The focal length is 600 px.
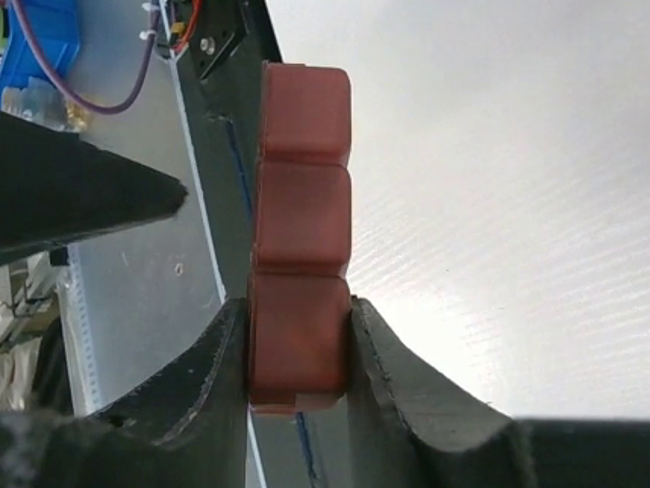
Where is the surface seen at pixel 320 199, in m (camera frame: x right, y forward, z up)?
(-0.001, 0.136, 0.010)

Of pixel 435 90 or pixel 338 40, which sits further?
pixel 338 40

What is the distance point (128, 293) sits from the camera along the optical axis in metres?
0.65

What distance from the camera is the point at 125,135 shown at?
2.120ft

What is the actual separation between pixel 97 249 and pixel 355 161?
0.47m

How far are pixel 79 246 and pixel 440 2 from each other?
0.62 metres

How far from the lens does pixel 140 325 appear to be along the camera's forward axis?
0.62 metres

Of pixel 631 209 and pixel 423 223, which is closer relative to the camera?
pixel 631 209

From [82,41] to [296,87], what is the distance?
28.23 inches

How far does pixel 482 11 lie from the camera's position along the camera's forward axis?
294mm

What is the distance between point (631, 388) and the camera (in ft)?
0.80

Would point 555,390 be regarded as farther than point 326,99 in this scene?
Yes

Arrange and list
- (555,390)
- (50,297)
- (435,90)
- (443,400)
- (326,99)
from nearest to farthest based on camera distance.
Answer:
1. (443,400)
2. (326,99)
3. (555,390)
4. (435,90)
5. (50,297)

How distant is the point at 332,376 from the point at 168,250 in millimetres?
464

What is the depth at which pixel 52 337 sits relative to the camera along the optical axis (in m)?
1.09

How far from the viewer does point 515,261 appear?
0.929 feet

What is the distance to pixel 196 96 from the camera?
51.2cm

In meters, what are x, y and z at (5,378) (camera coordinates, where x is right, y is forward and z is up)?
(-0.569, 1.029, -0.239)

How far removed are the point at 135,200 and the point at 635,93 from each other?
0.649ft

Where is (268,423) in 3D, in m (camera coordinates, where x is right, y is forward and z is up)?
(-0.042, 0.437, -0.133)

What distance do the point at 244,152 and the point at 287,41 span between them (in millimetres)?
91

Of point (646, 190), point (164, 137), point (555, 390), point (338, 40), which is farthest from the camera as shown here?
point (164, 137)

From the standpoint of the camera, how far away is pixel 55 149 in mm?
181
